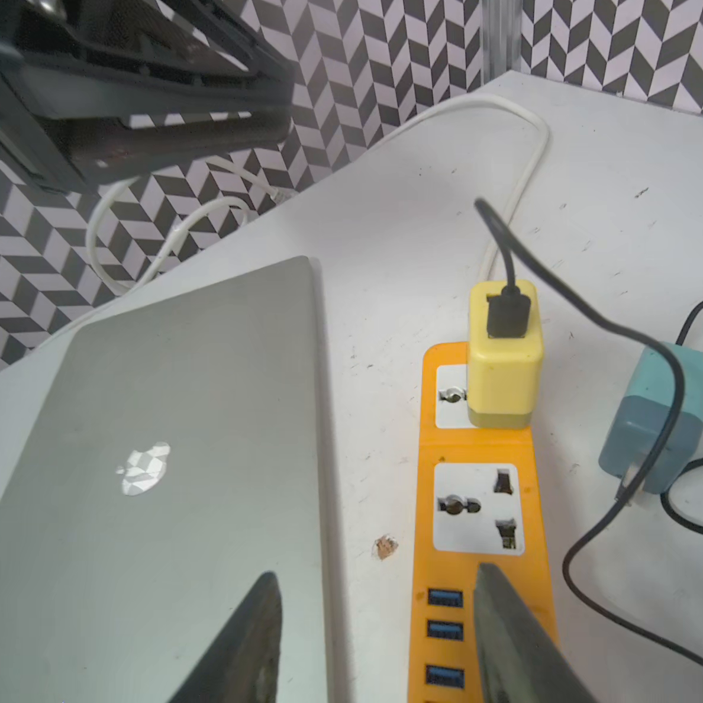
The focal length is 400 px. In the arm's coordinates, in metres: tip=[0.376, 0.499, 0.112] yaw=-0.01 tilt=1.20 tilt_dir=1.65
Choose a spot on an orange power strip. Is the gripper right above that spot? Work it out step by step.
Orange power strip: pixel (474, 464)
Where the gripper would land: (407, 650)
Gap right in the picture: about 0.036 m
Gap up in the picture: about 0.054 m
Picture right, in the arm's axes = (cos(yaw), sin(yaw)) = (cos(-0.01), sin(-0.01)) = (1.000, -0.010)
Picture up, in the arm's axes = (-sin(yaw), cos(yaw)) = (0.010, 1.000)
Move = gap right * picture right + gap up * picture up = 0.036 * (1.000, -0.010) + 0.054 * (0.010, 1.000) = (0.037, 0.054) m
Goal = tip + move = (0.376, 0.499) + (0.037, 0.054) = (0.413, 0.553) m
Length of the move = sqrt(0.037^2 + 0.054^2) = 0.065 m
Lined up (within 0.02 m)? 0.065 >= 0.02, so no
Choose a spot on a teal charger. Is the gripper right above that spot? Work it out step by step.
Teal charger: pixel (640, 415)
Where the gripper would land: (407, 650)
Gap right in the picture: about 0.099 m
Gap up in the picture: about 0.063 m
Picture right, in the arm's axes = (cos(yaw), sin(yaw)) = (cos(-0.01), sin(-0.01)) = (1.000, -0.010)
Picture up, in the arm's axes = (-sin(yaw), cos(yaw)) = (0.010, 1.000)
Move = gap right * picture right + gap up * picture up = 0.099 * (1.000, -0.010) + 0.063 * (0.010, 1.000) = (0.100, 0.062) m
Goal = tip + move = (0.376, 0.499) + (0.100, 0.062) = (0.476, 0.561) m
Length of the move = sqrt(0.100^2 + 0.062^2) = 0.118 m
Lined up (within 0.02 m)? 0.118 >= 0.02, so no
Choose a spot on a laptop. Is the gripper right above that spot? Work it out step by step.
Laptop: pixel (159, 502)
Where the gripper would land: (407, 650)
Gap right in the picture: about -0.132 m
Gap up in the picture: about 0.067 m
Picture right, in the arm's axes = (cos(yaw), sin(yaw)) = (cos(-0.01), sin(-0.01)) = (1.000, -0.010)
Picture up, in the arm's axes = (-sin(yaw), cos(yaw)) = (0.010, 1.000)
Move = gap right * picture right + gap up * picture up = -0.132 * (1.000, -0.010) + 0.067 * (0.010, 1.000) = (-0.131, 0.068) m
Goal = tip + move = (0.376, 0.499) + (-0.131, 0.068) = (0.245, 0.567) m
Length of the move = sqrt((-0.131)^2 + 0.068^2) = 0.148 m
Lined up (within 0.02 m)? 0.148 >= 0.02, so no
